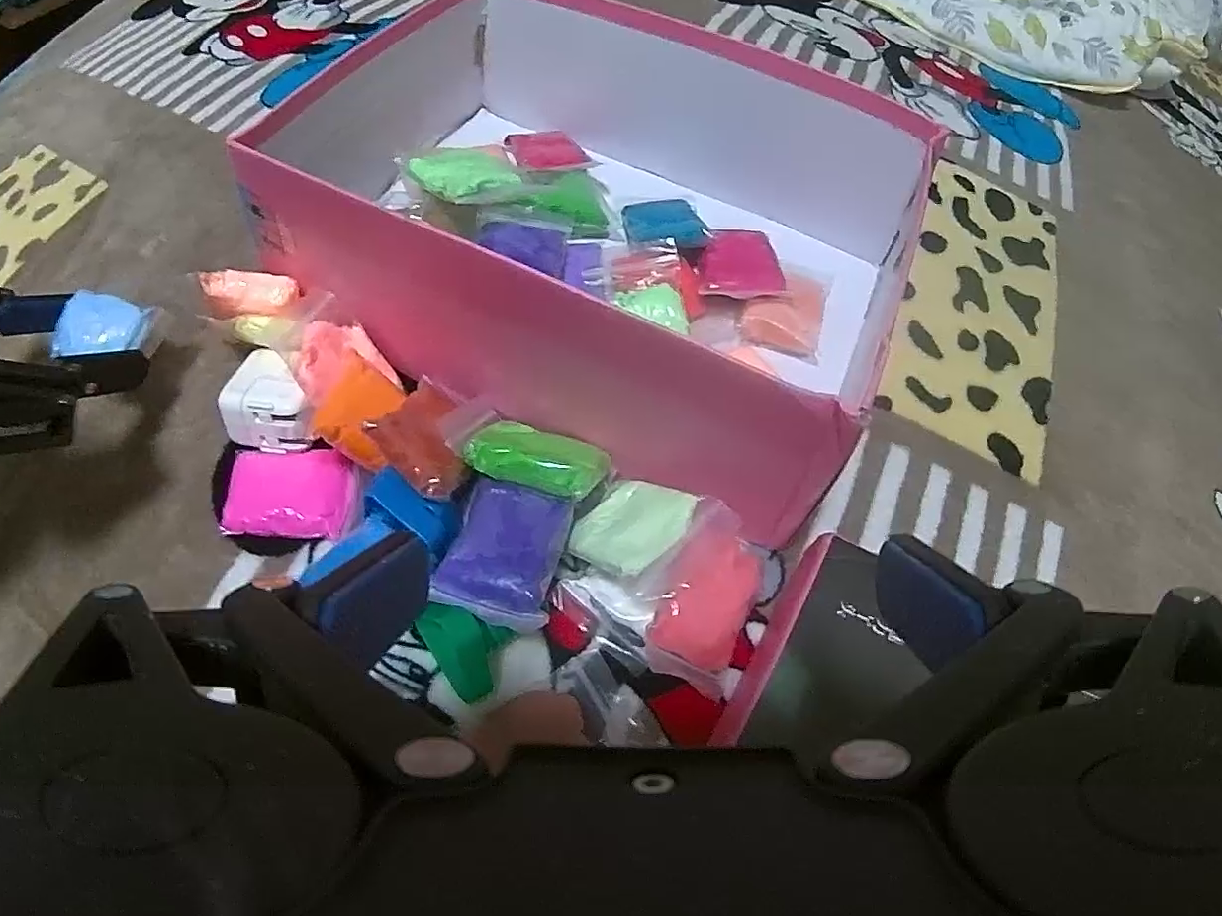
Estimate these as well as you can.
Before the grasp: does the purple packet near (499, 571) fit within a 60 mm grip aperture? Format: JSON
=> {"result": true}
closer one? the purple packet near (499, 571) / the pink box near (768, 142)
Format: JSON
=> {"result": "purple packet"}
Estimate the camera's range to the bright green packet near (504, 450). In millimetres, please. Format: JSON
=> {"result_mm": 274}
